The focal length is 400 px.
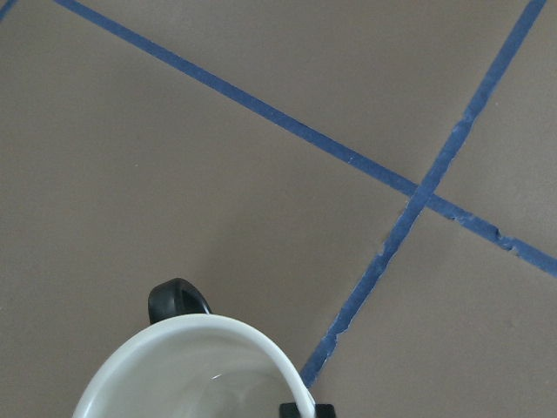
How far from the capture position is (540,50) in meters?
0.266

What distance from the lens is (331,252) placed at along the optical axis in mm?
260

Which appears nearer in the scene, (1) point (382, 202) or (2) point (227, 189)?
(1) point (382, 202)

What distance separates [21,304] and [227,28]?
260mm

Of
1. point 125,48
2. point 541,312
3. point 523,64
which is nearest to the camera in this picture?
point 541,312

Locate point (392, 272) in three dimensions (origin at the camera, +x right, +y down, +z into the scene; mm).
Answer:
(70, 38, 250)

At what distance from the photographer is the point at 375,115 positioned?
0.910 feet

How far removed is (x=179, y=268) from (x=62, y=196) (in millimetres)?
116

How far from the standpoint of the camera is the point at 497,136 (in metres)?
0.258

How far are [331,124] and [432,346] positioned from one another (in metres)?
0.156

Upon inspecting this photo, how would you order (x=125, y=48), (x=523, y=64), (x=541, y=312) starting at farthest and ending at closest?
(x=125, y=48) → (x=523, y=64) → (x=541, y=312)

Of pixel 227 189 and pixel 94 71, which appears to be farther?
pixel 94 71

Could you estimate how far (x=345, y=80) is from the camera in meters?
0.289

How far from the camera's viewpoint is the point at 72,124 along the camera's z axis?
326mm

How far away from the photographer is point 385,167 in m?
0.267

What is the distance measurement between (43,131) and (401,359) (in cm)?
31.9

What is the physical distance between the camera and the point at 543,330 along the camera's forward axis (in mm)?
226

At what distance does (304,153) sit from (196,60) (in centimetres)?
12.0

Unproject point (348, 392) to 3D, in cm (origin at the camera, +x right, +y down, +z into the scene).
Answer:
(4.1, 10.7, 23.7)

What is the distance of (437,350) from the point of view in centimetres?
23.4

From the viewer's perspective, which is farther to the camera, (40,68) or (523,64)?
(40,68)

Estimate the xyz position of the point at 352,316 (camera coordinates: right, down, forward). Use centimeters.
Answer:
(4.6, 6.5, 24.8)

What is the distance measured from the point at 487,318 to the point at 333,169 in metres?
0.129
